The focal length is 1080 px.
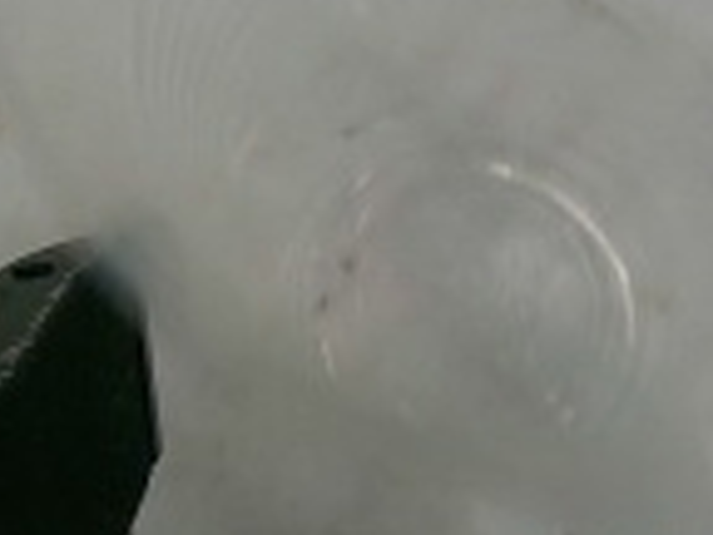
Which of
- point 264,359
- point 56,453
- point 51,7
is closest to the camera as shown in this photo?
point 56,453

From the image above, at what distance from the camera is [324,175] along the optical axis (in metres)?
0.145

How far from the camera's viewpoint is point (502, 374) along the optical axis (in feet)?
0.431

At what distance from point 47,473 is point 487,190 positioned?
7.8 centimetres

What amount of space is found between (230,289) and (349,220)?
0.018 m

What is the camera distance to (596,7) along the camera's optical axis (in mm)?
159

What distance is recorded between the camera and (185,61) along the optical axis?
15.3 cm

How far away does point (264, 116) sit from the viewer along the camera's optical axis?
0.150 m

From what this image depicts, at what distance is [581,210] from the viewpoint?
0.143m

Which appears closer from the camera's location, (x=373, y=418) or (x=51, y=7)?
(x=373, y=418)

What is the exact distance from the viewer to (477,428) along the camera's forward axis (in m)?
0.139

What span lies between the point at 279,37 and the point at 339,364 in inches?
2.00

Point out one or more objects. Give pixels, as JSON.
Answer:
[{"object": "single clear cup", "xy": [576, 71]}]

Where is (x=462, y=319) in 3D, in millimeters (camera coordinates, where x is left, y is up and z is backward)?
(-14, -6, -135)

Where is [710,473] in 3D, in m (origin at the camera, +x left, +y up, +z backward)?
(-0.046, -0.027, -0.138)

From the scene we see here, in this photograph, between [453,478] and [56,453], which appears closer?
[56,453]

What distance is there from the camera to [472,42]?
0.512 ft

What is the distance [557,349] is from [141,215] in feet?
0.184
